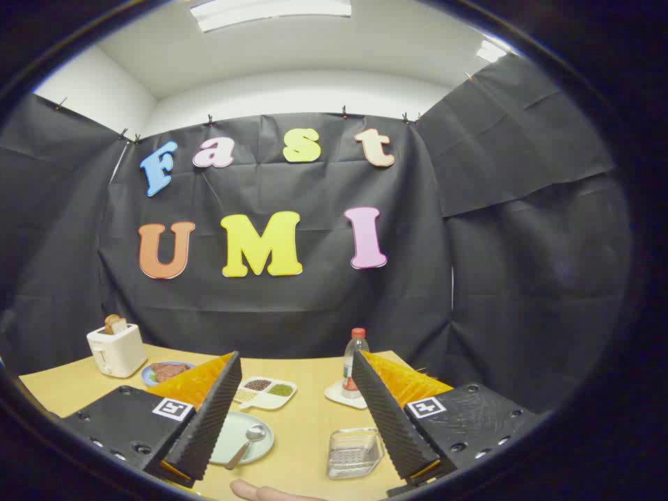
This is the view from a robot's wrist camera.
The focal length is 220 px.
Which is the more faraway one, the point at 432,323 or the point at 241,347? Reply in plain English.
Of the point at 432,323 and the point at 241,347, the one with the larger depth is the point at 432,323.
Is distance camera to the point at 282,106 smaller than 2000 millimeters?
yep
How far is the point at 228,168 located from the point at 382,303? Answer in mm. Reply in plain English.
The direct distance between the point at 228,168 and the point at 382,303 works out to 1051 millimeters.
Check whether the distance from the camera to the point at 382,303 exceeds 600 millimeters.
yep
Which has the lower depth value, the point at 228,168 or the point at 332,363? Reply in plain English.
Checking the point at 228,168 against the point at 332,363, the one with less depth is the point at 332,363.
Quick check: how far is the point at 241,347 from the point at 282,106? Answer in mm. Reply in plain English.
Straight-line distance, the point at 241,347 to the point at 282,106: 1543 millimeters.
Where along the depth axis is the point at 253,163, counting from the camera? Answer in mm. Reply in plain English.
The point at 253,163 has a depth from the camera of 987 millimeters.
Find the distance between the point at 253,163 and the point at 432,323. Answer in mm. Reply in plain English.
Going straight from the point at 253,163 to the point at 432,323 covers 1251 millimeters.
